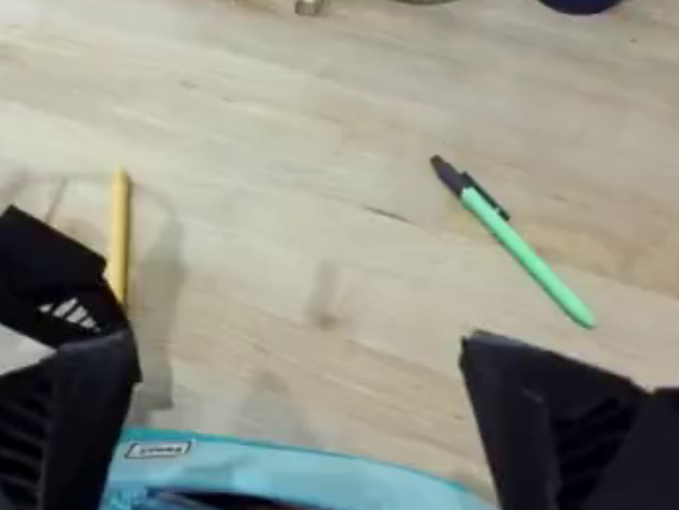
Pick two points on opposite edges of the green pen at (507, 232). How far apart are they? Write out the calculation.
Real size ~ 14.6 cm
Edges: (435, 155), (593, 324)
Apparent size = sqrt((593 - 435)**2 + (324 - 155)**2) = 231 px
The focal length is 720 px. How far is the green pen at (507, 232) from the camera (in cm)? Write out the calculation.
Depth = focal length * real size / apparent size = 720 * 14.6 / 231 = 45.5 cm
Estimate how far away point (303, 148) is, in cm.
48.8
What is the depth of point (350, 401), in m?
0.42
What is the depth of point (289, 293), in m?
0.45
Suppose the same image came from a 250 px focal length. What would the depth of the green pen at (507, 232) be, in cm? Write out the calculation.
Depth = focal length * real size / apparent size = 250 * 14.6 / 231 = 15.8 cm
